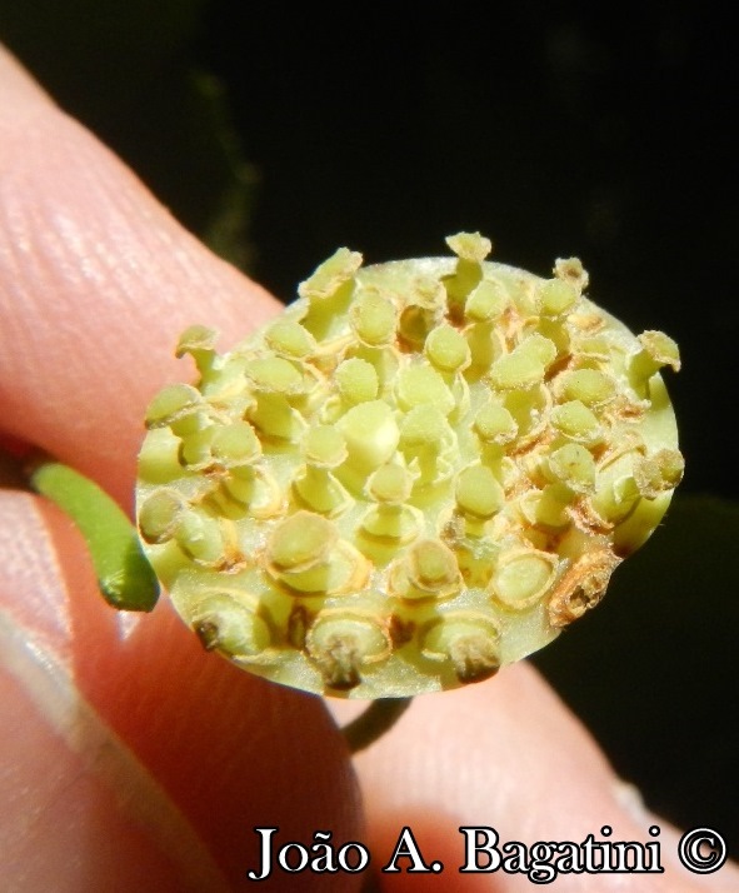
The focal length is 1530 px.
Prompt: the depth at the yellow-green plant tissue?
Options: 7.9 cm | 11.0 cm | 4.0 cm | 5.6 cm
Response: 5.6 cm

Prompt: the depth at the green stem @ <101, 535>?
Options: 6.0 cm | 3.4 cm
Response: 6.0 cm

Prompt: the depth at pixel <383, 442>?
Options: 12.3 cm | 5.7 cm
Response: 5.7 cm

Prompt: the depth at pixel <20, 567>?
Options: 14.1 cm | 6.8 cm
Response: 6.8 cm

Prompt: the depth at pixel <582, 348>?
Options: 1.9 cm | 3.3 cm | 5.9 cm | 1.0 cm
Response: 5.9 cm

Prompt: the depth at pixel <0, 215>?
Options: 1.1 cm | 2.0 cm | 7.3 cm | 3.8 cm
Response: 7.3 cm

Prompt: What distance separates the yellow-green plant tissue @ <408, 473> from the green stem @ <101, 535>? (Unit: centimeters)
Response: 1.3 cm

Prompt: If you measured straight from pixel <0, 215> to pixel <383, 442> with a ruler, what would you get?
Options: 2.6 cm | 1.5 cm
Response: 2.6 cm

